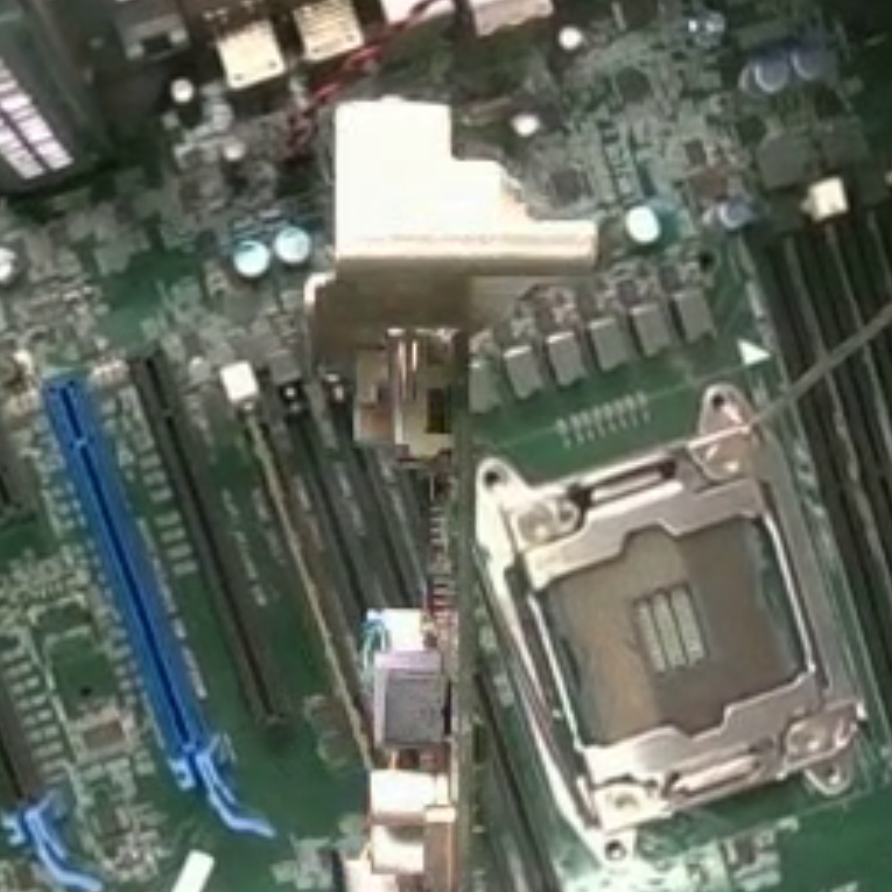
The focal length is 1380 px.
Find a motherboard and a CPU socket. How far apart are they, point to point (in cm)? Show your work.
Motherboard: pixel (12, 582), depth ≈ 32.1 cm
CPU socket: pixel (655, 582), depth ≈ 32.3 cm
Gap across the image ≈ 15.0 cm
Depth gap = 32.3 - 32.1 = 0.2 cm
Distance = sqrt(gap across the image^2 + depth gap^2) = sqrt(15.0^2 + 0.2^2) = 15.0 cm
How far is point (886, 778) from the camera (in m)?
0.332
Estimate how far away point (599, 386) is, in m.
0.320
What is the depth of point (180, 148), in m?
0.313
